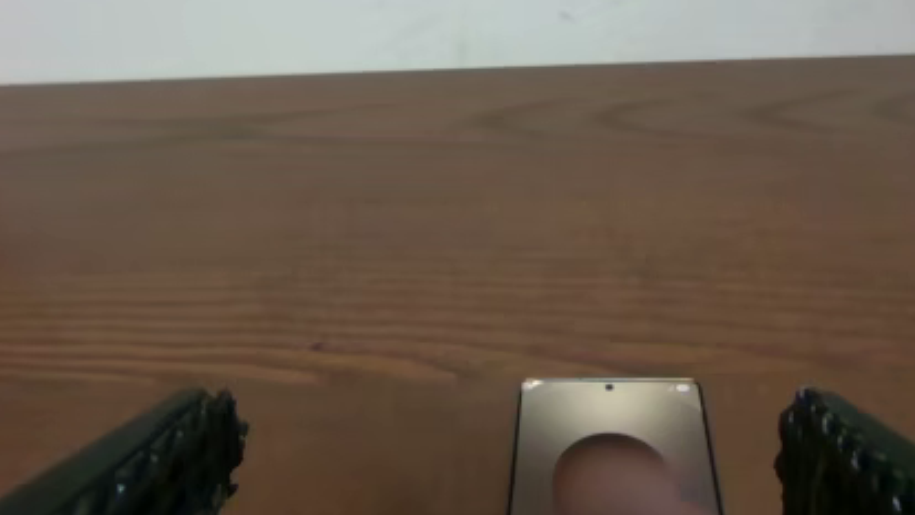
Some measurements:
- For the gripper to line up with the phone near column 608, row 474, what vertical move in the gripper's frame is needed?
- 0.144 m down
